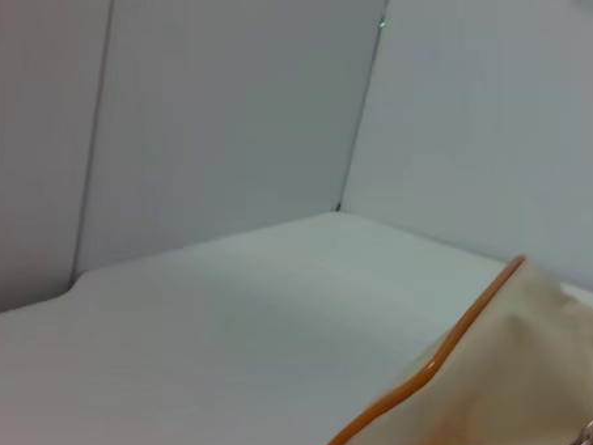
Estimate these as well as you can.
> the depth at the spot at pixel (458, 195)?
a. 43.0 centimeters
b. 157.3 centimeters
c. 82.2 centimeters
c
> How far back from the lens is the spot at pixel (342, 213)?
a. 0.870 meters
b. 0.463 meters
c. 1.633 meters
a
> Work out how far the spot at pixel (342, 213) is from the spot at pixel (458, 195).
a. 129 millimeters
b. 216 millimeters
a
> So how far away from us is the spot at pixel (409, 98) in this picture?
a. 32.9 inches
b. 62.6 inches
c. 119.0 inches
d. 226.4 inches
a
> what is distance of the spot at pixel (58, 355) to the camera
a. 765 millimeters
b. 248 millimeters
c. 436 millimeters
c
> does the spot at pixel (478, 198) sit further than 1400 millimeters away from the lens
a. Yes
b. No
b
